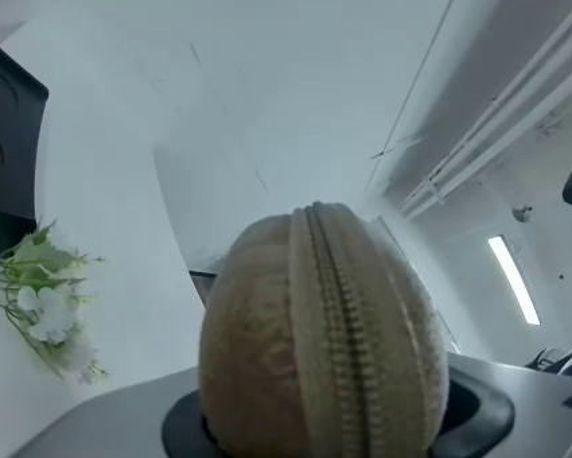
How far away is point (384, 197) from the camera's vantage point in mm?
2893

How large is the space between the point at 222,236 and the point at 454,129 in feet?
8.93

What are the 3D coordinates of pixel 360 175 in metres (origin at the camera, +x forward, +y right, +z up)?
(1.906, 0.712, 0.544)

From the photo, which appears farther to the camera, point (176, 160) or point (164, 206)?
point (176, 160)

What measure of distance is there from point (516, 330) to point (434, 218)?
2239 mm

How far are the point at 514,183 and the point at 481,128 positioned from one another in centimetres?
138.3

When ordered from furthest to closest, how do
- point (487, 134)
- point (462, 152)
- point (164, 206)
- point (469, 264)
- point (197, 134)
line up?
point (469, 264), point (462, 152), point (487, 134), point (197, 134), point (164, 206)

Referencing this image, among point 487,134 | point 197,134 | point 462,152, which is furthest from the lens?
point 462,152

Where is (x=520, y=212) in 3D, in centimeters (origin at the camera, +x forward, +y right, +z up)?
(102.2, 195.7, 21.7)

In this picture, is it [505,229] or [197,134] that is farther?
[505,229]

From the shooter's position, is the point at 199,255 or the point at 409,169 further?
the point at 409,169

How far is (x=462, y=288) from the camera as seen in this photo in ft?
7.67

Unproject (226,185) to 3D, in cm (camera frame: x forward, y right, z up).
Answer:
(117.7, -33.7, 24.7)

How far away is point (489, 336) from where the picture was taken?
6.432 feet

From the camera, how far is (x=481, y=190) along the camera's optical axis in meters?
1.97

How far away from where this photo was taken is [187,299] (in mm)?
509

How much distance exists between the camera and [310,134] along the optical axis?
1.10m

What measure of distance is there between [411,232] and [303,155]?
235.3 cm

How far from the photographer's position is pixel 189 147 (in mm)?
832

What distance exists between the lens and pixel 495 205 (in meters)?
1.81

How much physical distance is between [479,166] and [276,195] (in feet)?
5.62

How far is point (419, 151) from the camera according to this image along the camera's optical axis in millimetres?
1968

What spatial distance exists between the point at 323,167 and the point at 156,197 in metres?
1.14
